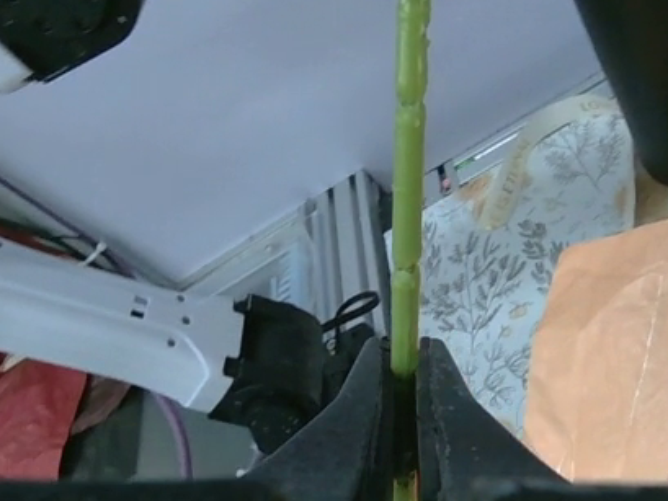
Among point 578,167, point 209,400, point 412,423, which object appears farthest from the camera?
point 578,167

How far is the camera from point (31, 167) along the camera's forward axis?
753 millimetres

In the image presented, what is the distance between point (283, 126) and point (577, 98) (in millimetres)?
295

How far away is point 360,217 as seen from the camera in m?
0.724

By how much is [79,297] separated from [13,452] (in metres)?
0.500

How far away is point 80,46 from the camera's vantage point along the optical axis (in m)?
0.271

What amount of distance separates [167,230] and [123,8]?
576mm

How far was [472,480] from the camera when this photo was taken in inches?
2.91

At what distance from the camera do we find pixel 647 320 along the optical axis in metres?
0.401

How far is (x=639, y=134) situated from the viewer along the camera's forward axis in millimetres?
473

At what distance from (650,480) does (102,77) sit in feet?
1.883

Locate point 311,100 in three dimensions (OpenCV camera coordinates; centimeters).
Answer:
(-2.0, -14.8, 71.0)

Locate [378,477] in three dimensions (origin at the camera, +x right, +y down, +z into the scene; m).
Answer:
(0.005, 0.024, 0.075)

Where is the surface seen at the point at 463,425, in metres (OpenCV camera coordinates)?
(0.017, 0.023, 0.092)

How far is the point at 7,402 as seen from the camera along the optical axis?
0.892m

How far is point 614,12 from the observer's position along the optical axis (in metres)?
0.397

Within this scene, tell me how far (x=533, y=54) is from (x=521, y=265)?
24.3 centimetres

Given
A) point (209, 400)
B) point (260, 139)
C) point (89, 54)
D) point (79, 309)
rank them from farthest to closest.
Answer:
point (260, 139) > point (209, 400) > point (79, 309) > point (89, 54)

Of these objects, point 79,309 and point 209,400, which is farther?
point 209,400

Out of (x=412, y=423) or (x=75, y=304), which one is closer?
(x=412, y=423)

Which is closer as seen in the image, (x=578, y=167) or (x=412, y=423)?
(x=412, y=423)

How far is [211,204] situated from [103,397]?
0.817ft

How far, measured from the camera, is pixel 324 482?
7.4 cm
